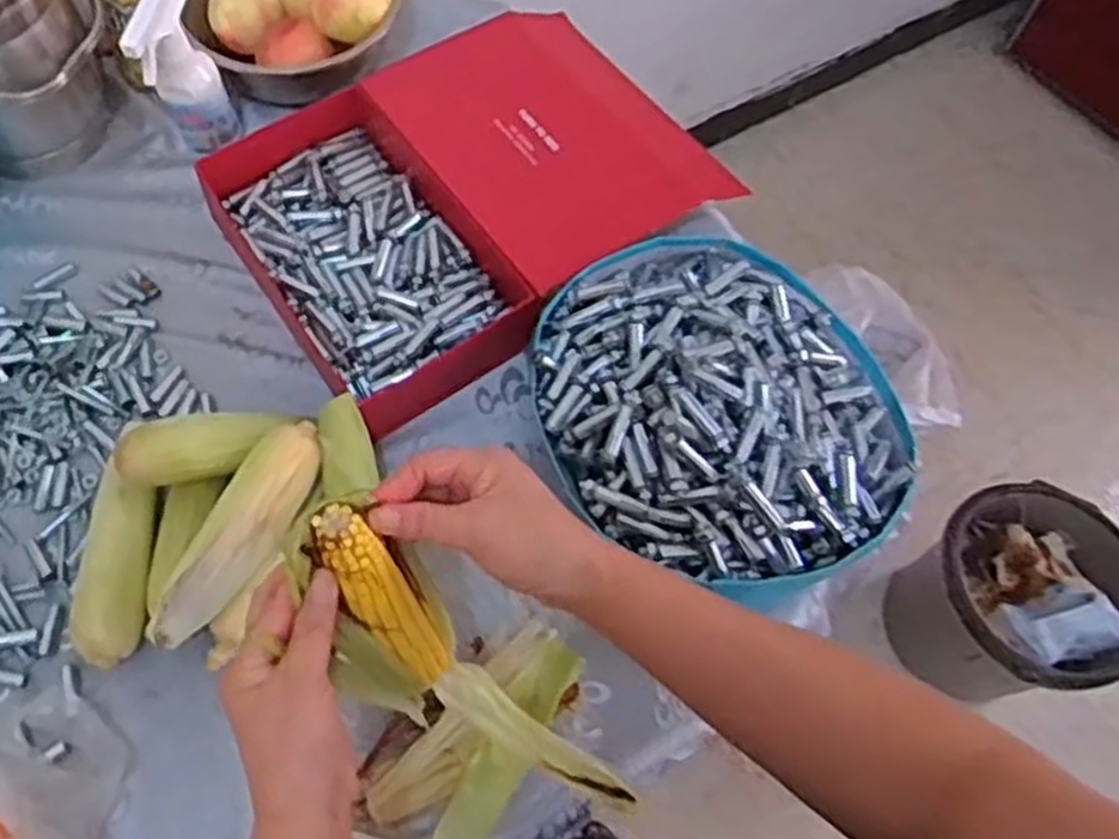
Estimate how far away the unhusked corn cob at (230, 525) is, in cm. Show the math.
Endpoints: (311, 422), (169, 648)
Physical size ≈ 19.9 cm
Apparent size = sqrt((311 - 169)^2 + (648 - 422)^2) = 267 px
Focal length ≈ 930 px
Depth = focal length * physical size / apparent size = 930 * 19.9 / 267 = 69.3 cm
